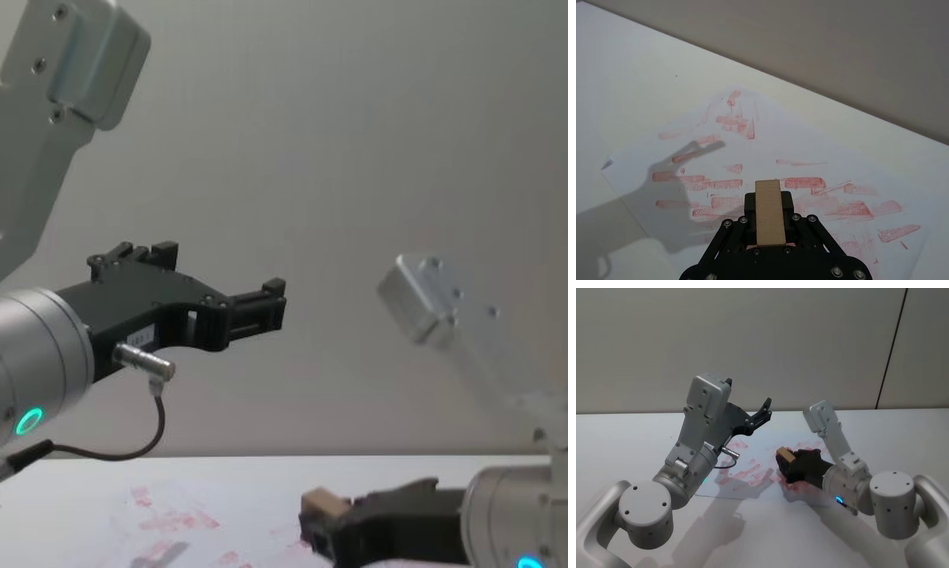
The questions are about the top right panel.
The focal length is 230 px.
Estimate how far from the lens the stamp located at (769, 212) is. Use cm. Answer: 14.4
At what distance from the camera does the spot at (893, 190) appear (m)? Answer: 0.235
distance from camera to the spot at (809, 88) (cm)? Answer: 34.7
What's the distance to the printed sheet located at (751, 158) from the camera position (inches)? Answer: 10.3
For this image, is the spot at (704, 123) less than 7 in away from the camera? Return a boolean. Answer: False
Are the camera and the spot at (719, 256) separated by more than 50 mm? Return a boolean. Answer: True
